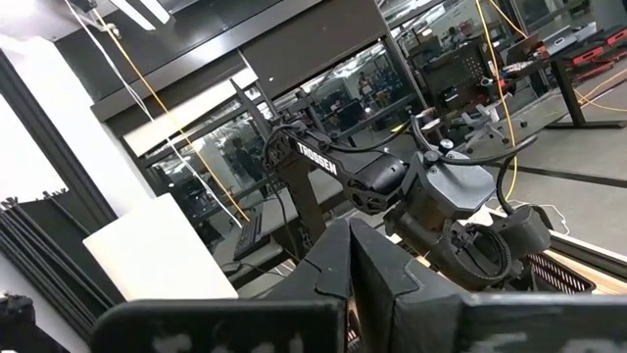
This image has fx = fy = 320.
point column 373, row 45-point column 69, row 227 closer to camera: point column 69, row 227
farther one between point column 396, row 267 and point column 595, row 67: point column 595, row 67
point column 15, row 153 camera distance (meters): 2.6
